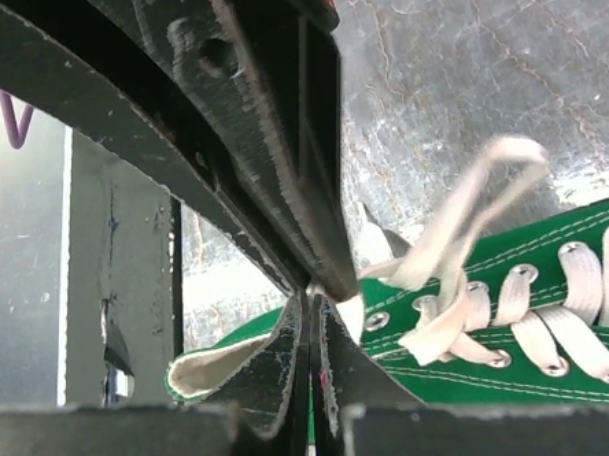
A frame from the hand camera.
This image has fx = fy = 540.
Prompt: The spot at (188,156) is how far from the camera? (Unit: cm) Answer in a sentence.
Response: Its depth is about 12.9 centimeters.

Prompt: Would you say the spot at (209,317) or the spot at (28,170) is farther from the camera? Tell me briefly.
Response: The spot at (28,170).

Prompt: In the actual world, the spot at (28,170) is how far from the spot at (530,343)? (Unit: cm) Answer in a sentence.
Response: They're about 45.9 centimeters apart.

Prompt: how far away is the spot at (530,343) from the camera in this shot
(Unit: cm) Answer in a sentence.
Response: I'd say 16.8 centimeters.

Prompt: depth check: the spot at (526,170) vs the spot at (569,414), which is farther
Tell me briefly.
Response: Farther: the spot at (526,170)

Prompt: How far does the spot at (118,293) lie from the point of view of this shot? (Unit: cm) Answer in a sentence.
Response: It's roughly 38.1 centimeters from the lens.

